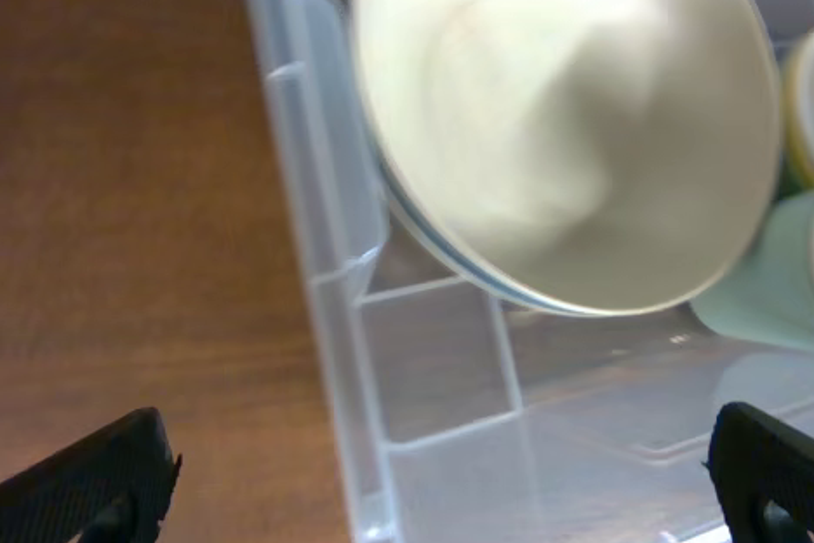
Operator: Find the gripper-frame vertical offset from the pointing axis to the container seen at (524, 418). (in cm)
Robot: Down by 12.7 cm.
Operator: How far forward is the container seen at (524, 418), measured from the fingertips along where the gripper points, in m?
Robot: 0.136 m.
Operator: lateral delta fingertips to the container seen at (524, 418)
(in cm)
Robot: Right by 3.7 cm.
